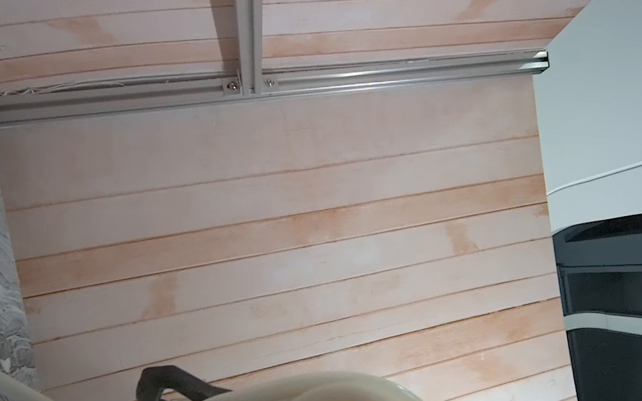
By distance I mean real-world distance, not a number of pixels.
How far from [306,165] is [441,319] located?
0.363 meters

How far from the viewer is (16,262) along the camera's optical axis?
0.683 meters

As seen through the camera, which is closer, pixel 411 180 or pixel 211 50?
pixel 211 50

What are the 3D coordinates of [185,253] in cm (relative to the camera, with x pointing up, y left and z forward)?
(-8.7, 21.6, 72.2)

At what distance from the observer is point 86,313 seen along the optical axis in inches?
27.05

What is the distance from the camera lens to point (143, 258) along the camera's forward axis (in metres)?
0.712

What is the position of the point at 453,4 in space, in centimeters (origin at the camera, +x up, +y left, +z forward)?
(26.2, -19.7, 66.5)

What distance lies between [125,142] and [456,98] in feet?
1.891

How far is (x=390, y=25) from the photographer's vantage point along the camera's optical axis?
693mm

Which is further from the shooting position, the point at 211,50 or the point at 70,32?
the point at 211,50

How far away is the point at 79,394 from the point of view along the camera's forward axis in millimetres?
666

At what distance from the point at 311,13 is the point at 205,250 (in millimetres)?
370

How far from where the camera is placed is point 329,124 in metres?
0.786

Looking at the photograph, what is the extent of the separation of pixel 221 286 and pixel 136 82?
31.4 centimetres

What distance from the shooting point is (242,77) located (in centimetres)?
69.8

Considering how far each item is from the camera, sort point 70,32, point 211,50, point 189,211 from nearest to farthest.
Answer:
point 70,32 < point 211,50 < point 189,211

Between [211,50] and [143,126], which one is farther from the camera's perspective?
[143,126]

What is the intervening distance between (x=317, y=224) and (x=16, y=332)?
0.446 metres

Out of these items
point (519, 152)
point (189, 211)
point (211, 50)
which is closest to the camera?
point (211, 50)

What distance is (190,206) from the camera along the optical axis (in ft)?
2.405

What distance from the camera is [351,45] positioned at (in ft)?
2.376

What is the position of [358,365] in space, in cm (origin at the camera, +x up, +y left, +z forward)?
(-28.1, -6.9, 73.9)

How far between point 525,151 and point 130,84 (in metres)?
0.701
